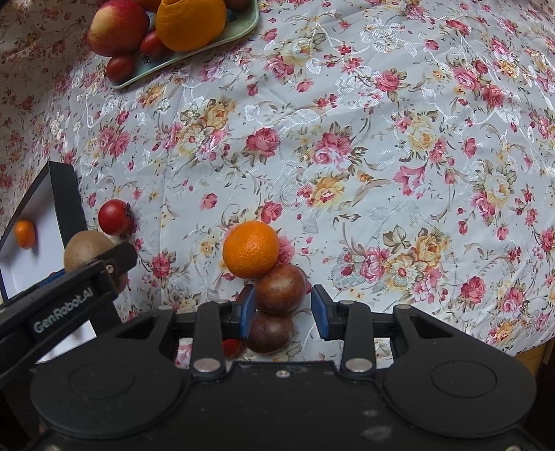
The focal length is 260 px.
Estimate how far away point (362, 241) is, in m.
0.18
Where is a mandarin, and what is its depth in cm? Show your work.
Location: (251, 246)
Endpoints: (250, 221), (250, 278)
Size in the image = 278 - 221 = 57 px
Real size ≈ 3.8 cm
Distance from the camera = focal length · real size / size in the image = 260 · 3.8 / 57 = 17.3 cm
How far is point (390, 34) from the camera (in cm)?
17.1
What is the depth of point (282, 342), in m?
0.17
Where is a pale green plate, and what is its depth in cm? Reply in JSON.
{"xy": [245, 22], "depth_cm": 19.1}
